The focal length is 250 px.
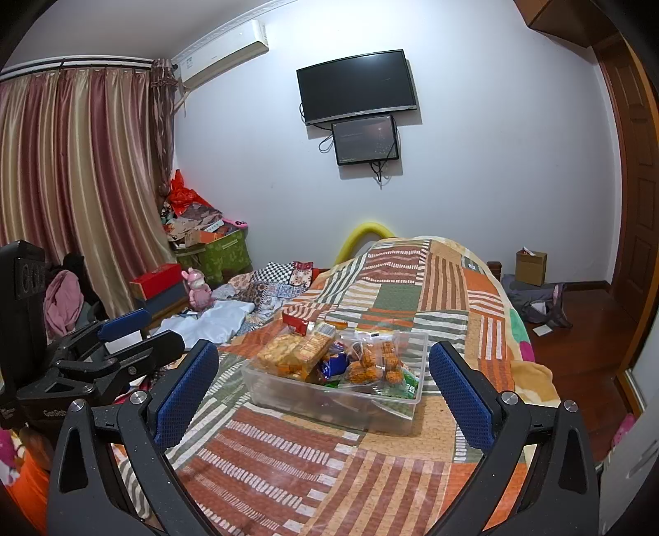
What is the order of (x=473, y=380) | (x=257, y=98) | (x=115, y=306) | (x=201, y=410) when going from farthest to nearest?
(x=257, y=98)
(x=115, y=306)
(x=201, y=410)
(x=473, y=380)

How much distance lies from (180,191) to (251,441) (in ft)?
7.351

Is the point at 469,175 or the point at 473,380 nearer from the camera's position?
the point at 473,380

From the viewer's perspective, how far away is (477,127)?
46.41 inches

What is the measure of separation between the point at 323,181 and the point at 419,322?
1.383m

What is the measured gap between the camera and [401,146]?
141.3 centimetres

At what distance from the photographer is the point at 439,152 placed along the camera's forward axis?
1.344 metres

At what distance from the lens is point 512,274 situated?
53.38 inches

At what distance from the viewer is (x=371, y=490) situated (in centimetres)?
20.0

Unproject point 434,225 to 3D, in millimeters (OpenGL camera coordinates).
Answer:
(739, 318, -1542)

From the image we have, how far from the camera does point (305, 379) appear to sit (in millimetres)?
317

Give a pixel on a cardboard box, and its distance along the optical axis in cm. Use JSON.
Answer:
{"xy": [530, 268], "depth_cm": 111.7}

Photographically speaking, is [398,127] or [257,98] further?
[257,98]

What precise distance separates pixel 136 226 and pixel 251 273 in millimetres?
1064

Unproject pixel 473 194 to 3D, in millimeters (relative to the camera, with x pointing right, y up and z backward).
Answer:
(970, 508, -1368)

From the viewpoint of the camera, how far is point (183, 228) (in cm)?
180.7

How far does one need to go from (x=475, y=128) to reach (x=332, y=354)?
5.331 ft

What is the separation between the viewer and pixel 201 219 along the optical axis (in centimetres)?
194.3
